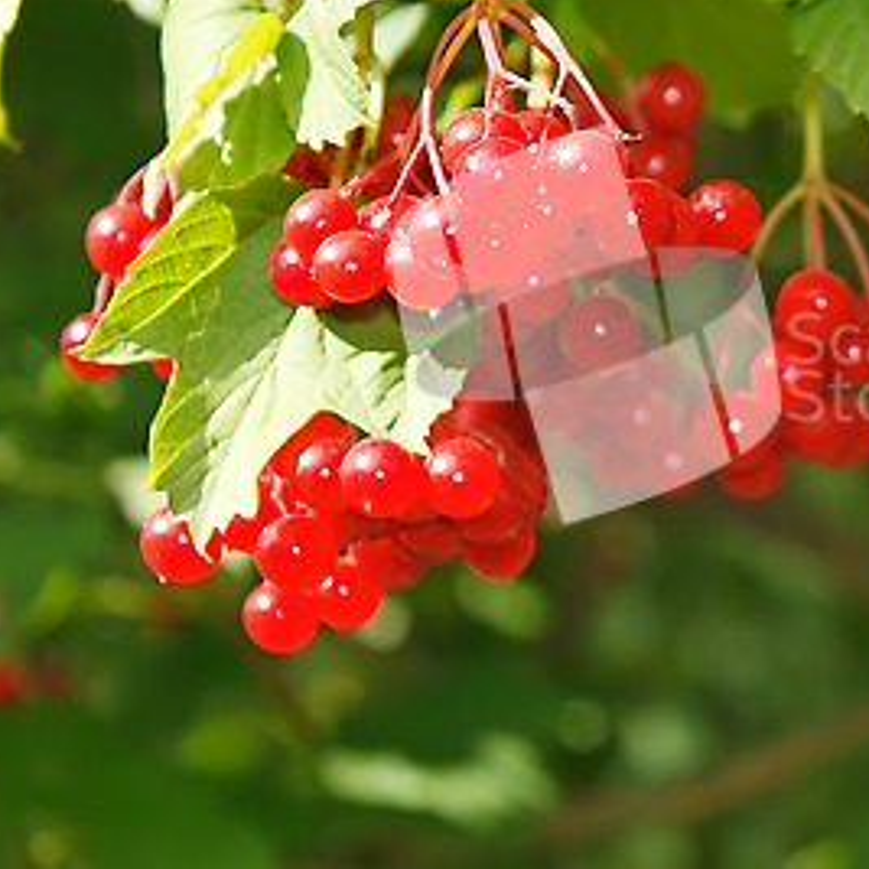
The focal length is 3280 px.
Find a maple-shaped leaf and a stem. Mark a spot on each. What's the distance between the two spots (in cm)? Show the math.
Maple-shaped leaf: pixel (252, 356), depth: about 38.0 cm
Stem: pixel (815, 131), depth: about 43.2 cm
Difference across the image: about 7.2 cm
Depth difference = 43.2 - 38.0 = 5.2 cm
Straight-line distance = sqrt(difference across the image^2 + depth difference^2) = sqrt(7.2^2 + 5.2^2) = 8.9 cm
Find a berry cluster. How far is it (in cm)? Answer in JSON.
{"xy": [506, 219], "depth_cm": 35.5}
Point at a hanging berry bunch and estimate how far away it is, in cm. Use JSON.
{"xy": [447, 262], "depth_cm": 35.3}
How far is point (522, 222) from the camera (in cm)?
35.6
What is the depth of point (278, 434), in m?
0.372
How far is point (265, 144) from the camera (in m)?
0.386
